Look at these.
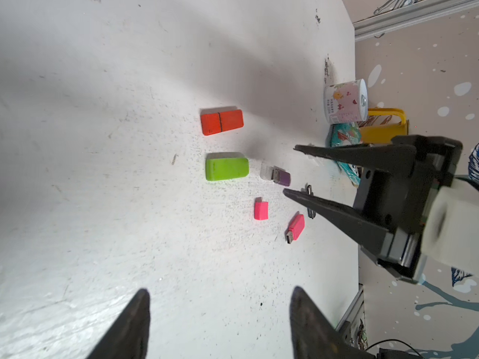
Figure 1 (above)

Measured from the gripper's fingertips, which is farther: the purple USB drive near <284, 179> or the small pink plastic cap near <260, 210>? the purple USB drive
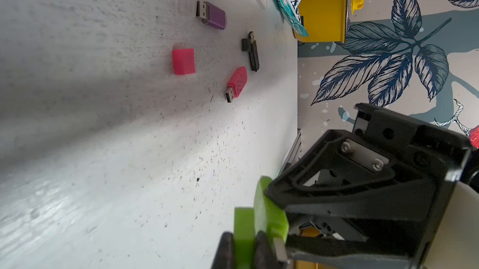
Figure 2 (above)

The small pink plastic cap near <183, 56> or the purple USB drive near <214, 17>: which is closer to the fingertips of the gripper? the small pink plastic cap
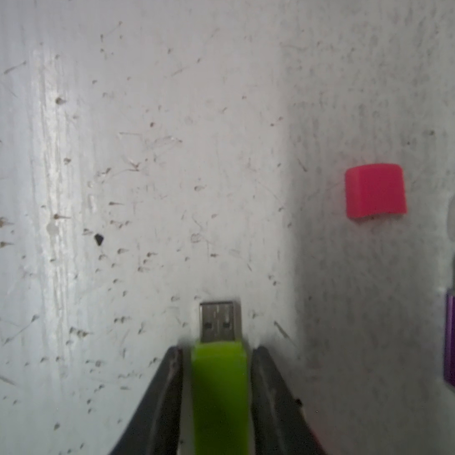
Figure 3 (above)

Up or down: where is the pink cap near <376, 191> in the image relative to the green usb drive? up
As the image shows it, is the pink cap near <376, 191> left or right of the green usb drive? right
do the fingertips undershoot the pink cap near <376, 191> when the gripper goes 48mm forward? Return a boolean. false
